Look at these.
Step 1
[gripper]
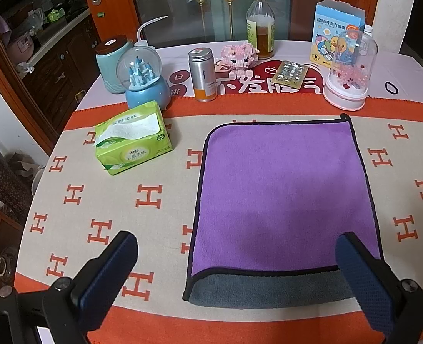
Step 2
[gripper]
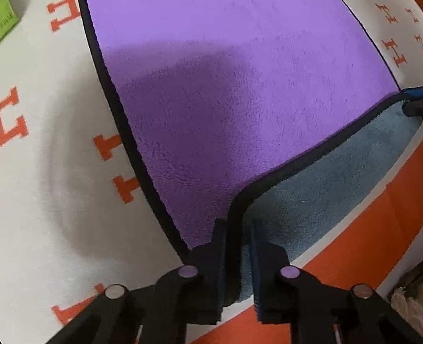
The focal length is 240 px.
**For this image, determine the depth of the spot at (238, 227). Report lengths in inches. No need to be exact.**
approximately 5 inches

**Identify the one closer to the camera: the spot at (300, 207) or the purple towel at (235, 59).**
the spot at (300, 207)

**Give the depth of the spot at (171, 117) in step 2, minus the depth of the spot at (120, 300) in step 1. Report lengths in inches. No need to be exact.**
-6 inches

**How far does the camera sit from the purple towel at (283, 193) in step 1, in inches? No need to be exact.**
approximately 14 inches

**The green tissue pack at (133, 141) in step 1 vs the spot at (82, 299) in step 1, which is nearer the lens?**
the spot at (82, 299) in step 1

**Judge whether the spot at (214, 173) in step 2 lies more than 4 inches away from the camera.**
yes

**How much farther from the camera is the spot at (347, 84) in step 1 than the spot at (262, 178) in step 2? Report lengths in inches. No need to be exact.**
11 inches

